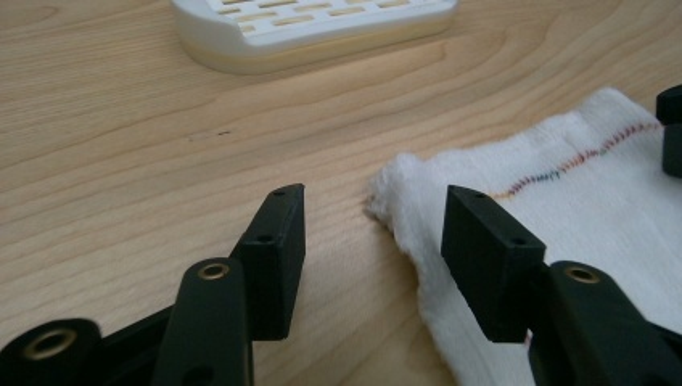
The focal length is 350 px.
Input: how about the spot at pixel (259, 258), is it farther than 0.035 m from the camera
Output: Yes.
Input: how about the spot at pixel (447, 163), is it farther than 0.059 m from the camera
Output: Yes.
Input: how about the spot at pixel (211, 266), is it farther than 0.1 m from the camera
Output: No.
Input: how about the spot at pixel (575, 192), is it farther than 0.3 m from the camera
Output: No.
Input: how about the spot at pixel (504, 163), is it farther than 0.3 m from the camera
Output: No.
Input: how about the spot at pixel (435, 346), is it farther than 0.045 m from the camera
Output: Yes.
